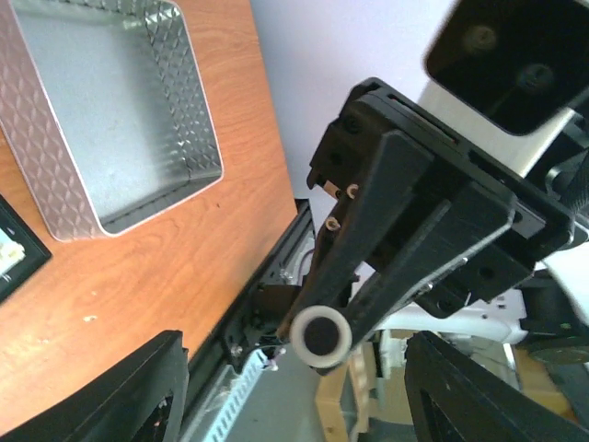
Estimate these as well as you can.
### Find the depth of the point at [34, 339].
239 mm

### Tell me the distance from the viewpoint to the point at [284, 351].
599 mm

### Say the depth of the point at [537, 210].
135 mm

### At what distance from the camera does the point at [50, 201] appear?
242 mm

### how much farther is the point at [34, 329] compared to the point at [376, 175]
117 mm

